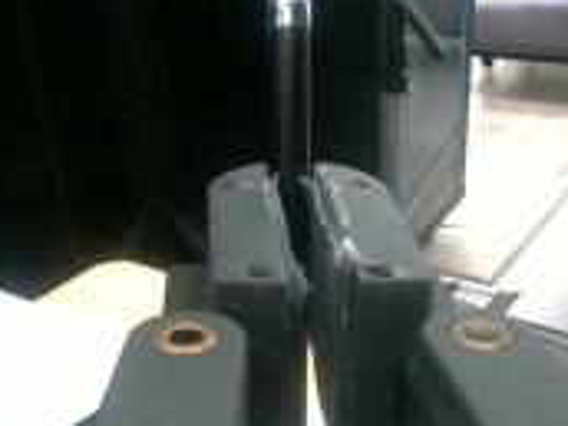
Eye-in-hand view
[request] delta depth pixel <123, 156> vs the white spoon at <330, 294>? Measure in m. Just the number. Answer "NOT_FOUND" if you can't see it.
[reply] NOT_FOUND
